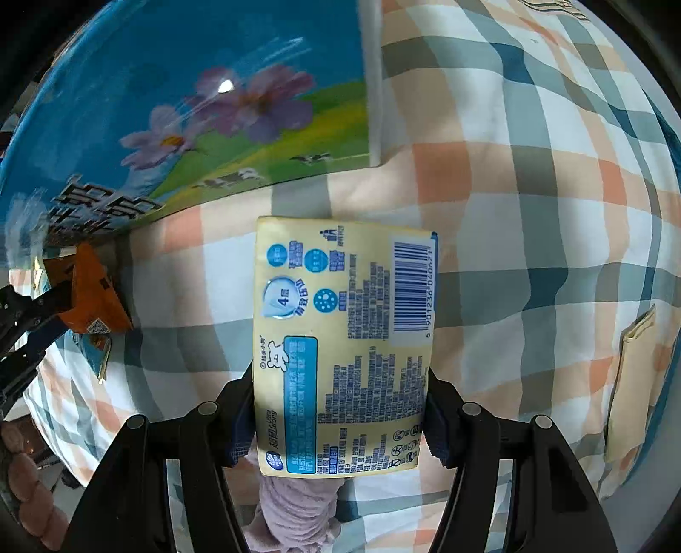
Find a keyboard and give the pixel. Not in frame
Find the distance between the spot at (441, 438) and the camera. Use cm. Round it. 7 centimetres
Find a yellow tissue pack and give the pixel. (341, 340)
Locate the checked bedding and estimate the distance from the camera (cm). (532, 192), 13 centimetres
